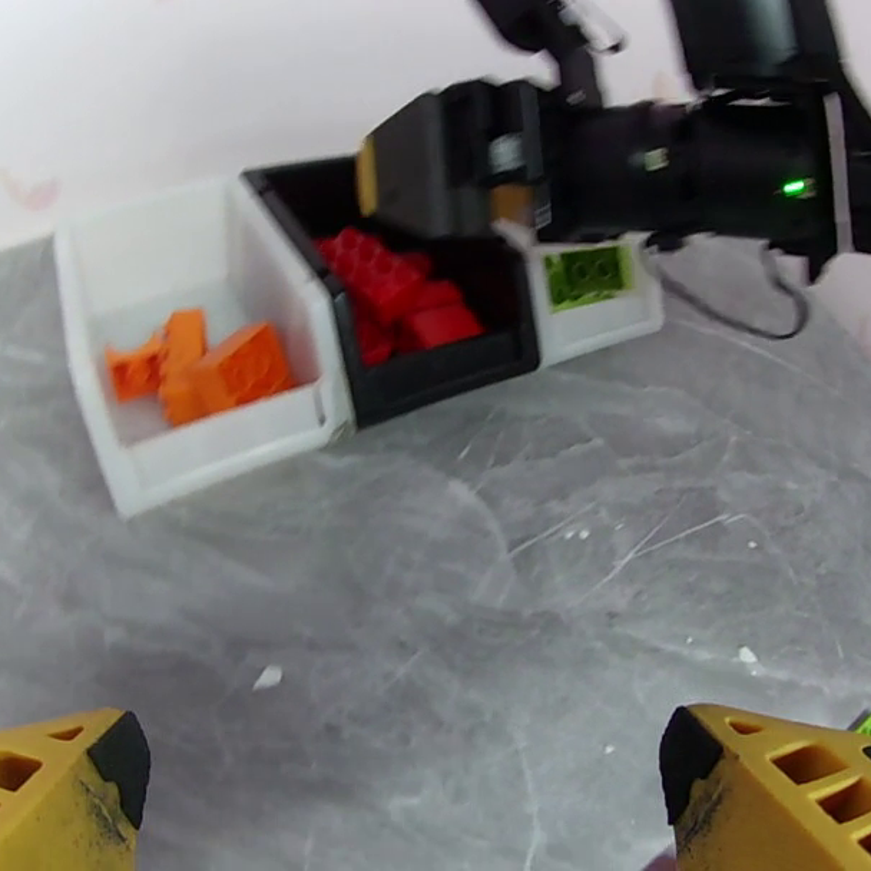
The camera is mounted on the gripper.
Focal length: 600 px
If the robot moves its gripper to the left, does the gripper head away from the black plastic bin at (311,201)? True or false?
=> False.
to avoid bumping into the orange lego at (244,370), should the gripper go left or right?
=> Right.
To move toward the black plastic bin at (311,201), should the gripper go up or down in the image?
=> Up.
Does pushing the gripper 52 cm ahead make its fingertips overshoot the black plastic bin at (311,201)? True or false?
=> True.
